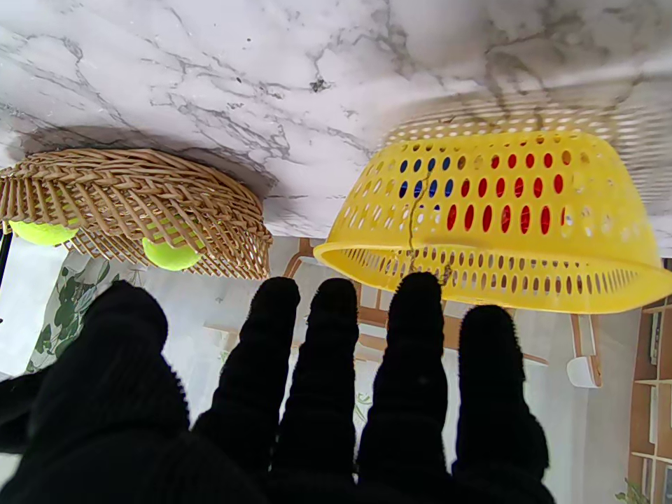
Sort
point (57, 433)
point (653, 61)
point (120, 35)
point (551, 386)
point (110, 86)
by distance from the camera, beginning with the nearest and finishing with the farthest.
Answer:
point (57, 433), point (653, 61), point (120, 35), point (110, 86), point (551, 386)

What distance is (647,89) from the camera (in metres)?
0.156

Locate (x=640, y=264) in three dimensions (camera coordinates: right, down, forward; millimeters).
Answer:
(110, 5, 148)

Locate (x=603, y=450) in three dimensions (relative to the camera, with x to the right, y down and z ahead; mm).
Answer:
(421, 314, 624)

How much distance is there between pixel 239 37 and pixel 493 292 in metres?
0.240

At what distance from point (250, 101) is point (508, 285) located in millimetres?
219

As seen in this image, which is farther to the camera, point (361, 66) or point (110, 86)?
point (110, 86)

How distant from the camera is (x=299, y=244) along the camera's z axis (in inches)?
31.75

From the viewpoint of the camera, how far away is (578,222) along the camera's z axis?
6.03 inches

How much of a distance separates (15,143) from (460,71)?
0.370 meters

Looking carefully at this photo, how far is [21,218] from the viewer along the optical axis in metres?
0.260

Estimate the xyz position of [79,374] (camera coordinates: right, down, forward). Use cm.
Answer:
(-4.4, 2.1, 6.1)

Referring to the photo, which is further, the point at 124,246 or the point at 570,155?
the point at 124,246

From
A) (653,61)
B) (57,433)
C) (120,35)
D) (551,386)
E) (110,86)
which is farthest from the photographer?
(551,386)

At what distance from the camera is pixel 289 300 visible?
13.7 centimetres

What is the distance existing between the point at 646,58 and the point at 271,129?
0.558 ft

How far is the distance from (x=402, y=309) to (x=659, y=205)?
0.223 metres

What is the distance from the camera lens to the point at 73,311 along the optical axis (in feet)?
3.103

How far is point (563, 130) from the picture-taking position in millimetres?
185

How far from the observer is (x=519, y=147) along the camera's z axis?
7.10 inches

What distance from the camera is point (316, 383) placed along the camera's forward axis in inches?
4.54

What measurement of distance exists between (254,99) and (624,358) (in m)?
0.735

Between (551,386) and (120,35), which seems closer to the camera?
(120,35)
